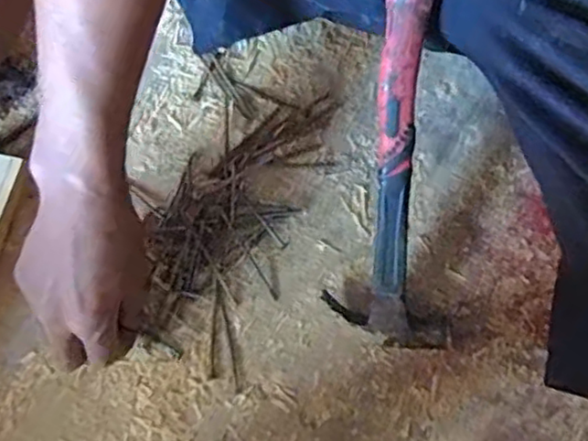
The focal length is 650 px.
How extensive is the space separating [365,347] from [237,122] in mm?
217

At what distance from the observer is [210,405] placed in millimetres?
512

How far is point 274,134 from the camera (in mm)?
556

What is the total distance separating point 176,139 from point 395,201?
204 millimetres

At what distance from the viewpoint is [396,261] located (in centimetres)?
48.3

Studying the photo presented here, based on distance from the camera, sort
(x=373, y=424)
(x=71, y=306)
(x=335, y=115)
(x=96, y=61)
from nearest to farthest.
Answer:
(x=96, y=61)
(x=71, y=306)
(x=373, y=424)
(x=335, y=115)

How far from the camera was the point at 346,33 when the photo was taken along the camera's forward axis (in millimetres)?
572

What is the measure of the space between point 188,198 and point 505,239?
26.5 centimetres

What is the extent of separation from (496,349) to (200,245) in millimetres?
250

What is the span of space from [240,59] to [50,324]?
27.2cm

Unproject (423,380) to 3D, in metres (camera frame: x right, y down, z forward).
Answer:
(0.102, 0.123, 0.509)

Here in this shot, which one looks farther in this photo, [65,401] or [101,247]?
[65,401]

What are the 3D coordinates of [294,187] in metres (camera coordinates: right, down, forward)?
(0.001, -0.029, 0.547)

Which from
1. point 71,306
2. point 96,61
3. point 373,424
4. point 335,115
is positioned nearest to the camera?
point 96,61

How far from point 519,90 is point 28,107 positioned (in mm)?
424

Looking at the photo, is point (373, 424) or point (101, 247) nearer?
point (101, 247)

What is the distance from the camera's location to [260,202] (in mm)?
543

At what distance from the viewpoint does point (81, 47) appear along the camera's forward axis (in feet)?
1.26

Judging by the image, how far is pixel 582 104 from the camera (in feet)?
1.17

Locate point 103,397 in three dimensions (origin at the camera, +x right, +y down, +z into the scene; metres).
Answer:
(-0.145, 0.134, 0.515)

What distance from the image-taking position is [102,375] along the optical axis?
51.9cm

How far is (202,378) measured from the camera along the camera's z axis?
516 mm

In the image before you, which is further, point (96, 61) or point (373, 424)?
point (373, 424)
